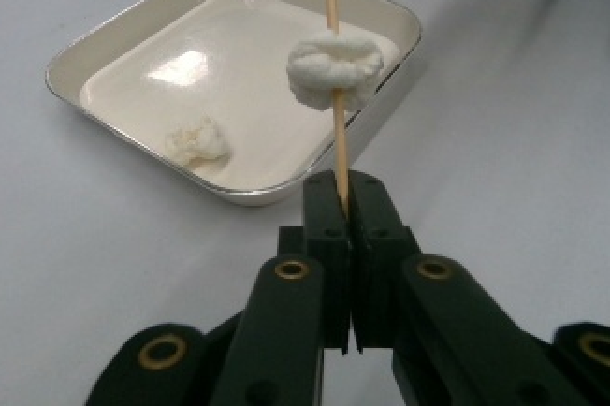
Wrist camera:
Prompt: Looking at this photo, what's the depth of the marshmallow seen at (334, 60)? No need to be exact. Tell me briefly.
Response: 98mm from the camera.

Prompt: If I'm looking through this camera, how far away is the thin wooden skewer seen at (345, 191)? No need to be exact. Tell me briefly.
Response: The thin wooden skewer seen at (345, 191) sits about 92mm away.

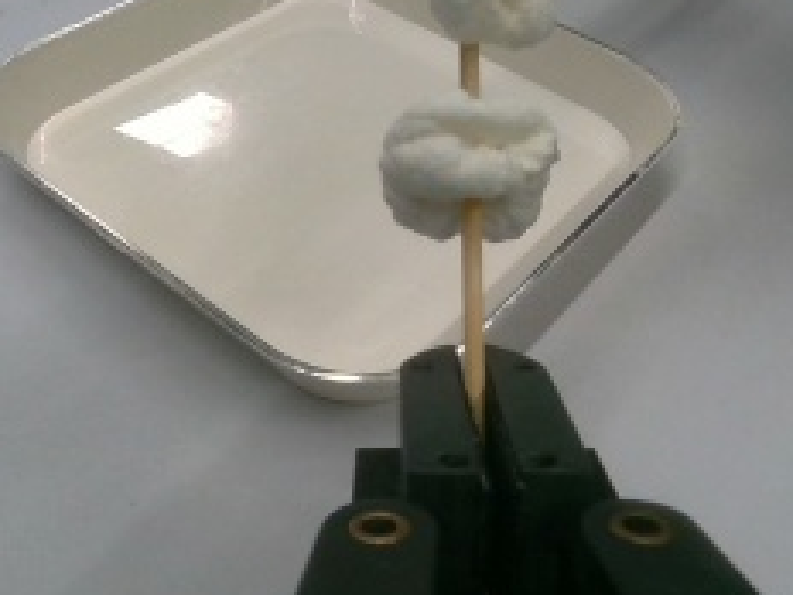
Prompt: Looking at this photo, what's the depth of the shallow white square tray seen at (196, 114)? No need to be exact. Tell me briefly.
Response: 216mm from the camera.

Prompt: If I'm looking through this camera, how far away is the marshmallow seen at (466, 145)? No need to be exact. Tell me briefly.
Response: The marshmallow seen at (466, 145) sits about 96mm away.

